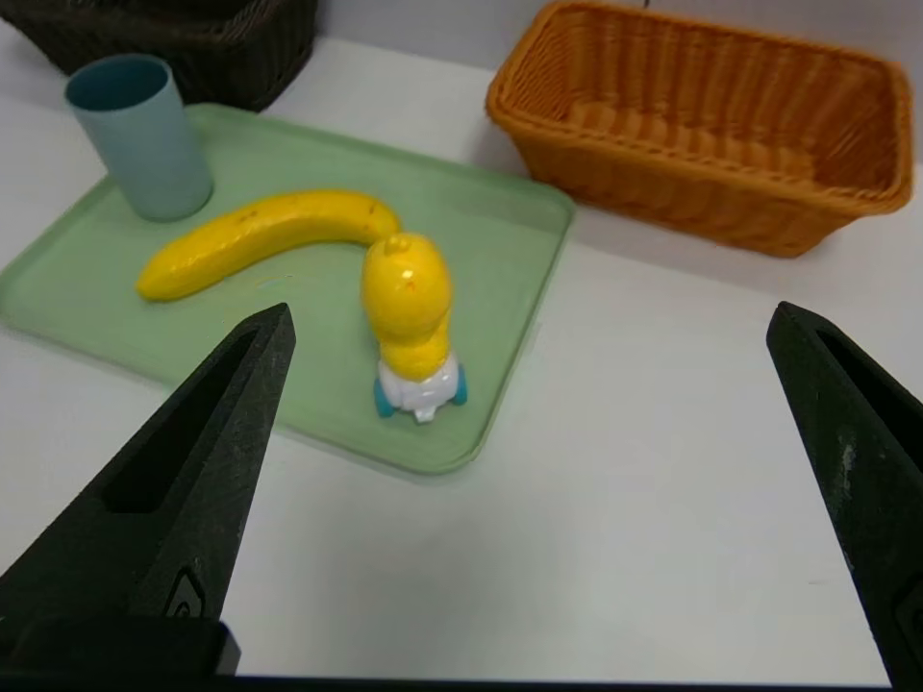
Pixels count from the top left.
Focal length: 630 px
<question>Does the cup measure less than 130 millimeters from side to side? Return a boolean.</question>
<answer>true</answer>
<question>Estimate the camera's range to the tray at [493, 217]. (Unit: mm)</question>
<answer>504 millimeters</answer>
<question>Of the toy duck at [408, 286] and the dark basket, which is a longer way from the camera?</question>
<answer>the dark basket</answer>
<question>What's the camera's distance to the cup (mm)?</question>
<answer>412 millimeters</answer>
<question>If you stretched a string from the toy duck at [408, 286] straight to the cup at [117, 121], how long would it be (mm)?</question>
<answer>255 millimeters</answer>
